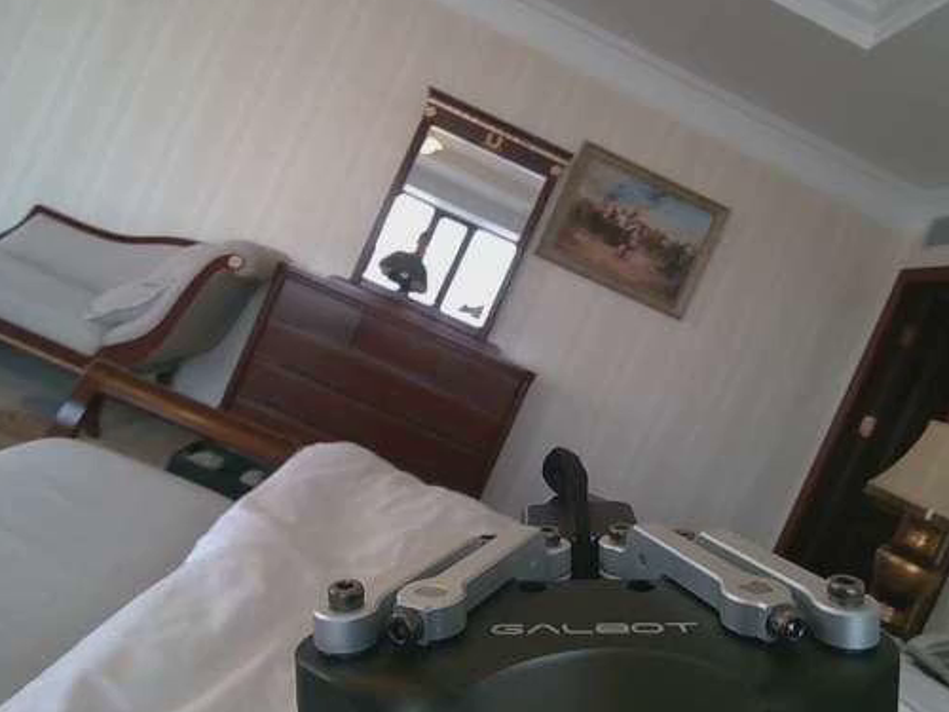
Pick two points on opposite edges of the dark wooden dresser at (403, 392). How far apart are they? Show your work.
True size ≈ 113.4 cm
Endpoints: (253, 331), (506, 434)
Size in pixels = √((506 - 253)² + (434 - 331)²) = 273 px
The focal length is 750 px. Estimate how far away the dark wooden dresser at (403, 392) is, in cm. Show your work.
Distance from the camera = focal length · true size / size in pixels = 750 · 113.4 / 273 = 311.5 cm
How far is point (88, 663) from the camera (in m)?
0.592
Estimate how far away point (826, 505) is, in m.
3.747
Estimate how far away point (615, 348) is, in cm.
374.6
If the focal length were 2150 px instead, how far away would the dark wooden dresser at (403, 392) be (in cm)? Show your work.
Distance from the camera = focal length · true size / size in pixels = 2150 · 113.4 / 273 = 893.1 cm
